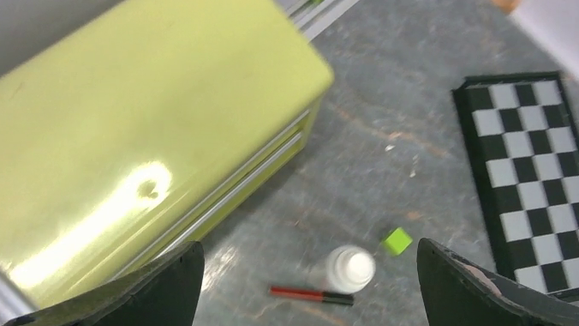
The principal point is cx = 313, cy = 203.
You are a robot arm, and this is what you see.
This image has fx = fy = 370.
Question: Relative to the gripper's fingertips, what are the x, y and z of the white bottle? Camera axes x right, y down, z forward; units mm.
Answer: (25, 41, 161)

